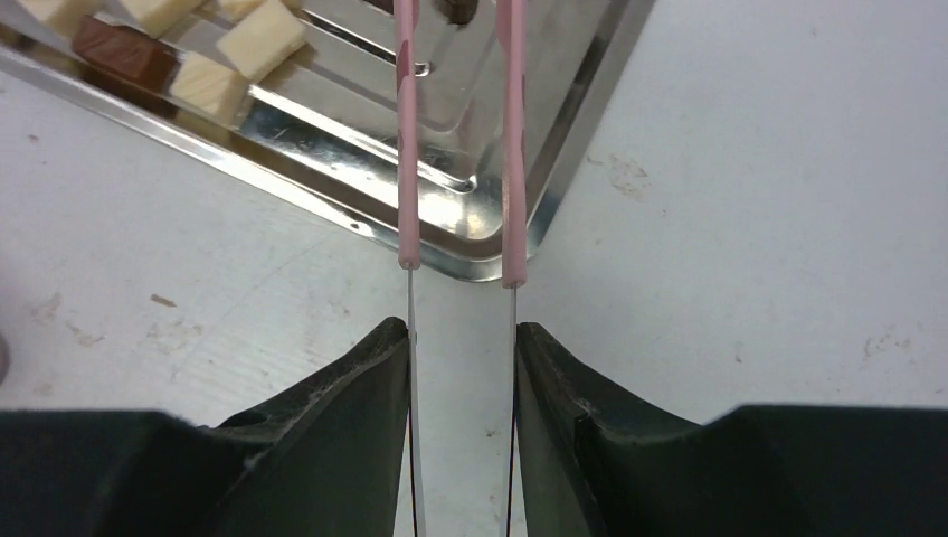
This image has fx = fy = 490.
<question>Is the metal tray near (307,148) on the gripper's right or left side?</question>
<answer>left</answer>
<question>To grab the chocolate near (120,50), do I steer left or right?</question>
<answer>left</answer>
